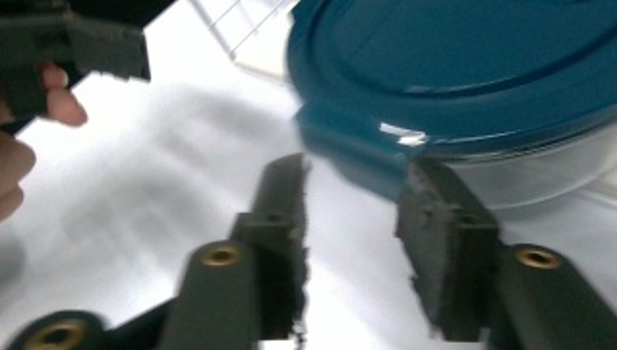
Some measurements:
farthest of the spot at (252, 248) and the spot at (608, 283) = the spot at (608, 283)
direct distance the spot at (339, 140)–the spot at (78, 250) = 23 centimeters
viewer distance to the spot at (78, 250) = 29 centimeters
the spot at (229, 35) vs the spot at (58, 93) nearer = the spot at (58, 93)
the spot at (115, 269) z distance from camera = 26 centimeters
depth reading for the spot at (339, 140) = 14 centimeters
Euclidean the spot at (58, 93)–the spot at (608, 283) = 26 centimeters
